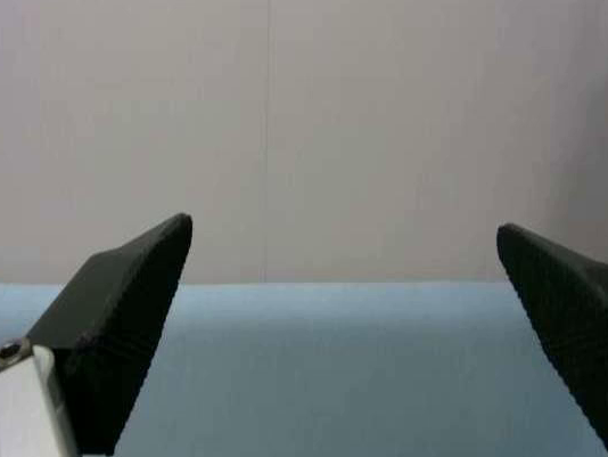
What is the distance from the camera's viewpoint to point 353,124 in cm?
70.9

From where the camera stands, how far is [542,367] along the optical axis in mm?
627

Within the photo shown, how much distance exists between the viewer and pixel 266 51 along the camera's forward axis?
0.673 metres

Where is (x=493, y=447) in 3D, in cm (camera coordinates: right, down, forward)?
(32.4, 28.0, 61.8)

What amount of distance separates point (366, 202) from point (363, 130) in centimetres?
10.5

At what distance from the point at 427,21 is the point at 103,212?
0.663 meters

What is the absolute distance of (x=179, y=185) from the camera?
2.242 ft

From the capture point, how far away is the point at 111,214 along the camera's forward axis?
0.669 metres

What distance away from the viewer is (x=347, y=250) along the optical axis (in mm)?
735

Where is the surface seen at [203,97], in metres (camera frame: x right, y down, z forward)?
(-0.183, -0.178, 0.673)

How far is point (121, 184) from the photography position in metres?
0.669

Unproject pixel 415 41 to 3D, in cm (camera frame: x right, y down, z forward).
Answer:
(21.5, -27.0, 70.6)

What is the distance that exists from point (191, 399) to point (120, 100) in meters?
0.407

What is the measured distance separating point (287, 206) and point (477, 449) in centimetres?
46.2

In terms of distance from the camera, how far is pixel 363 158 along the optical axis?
0.719 meters

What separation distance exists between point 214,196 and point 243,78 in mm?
171

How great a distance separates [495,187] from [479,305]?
0.227 meters

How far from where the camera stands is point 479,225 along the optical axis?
0.761m
